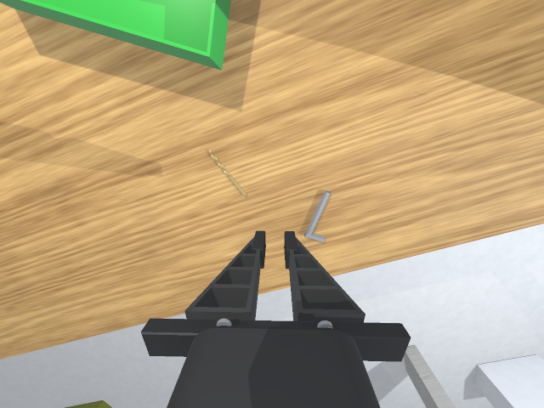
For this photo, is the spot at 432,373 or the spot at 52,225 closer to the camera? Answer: The spot at 52,225 is closest.
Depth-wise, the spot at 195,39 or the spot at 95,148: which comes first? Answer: Looks like the spot at 195,39.
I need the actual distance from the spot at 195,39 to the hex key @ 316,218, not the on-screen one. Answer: They're about 21.1 cm apart.
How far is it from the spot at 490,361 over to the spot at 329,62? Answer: Estimated: 250.0 cm.
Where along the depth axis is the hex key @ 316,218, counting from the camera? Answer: It's 22.8 cm away.
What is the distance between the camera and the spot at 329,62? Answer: That's 17.5 cm.
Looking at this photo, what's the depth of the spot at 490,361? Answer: 147.6 cm, roughly.
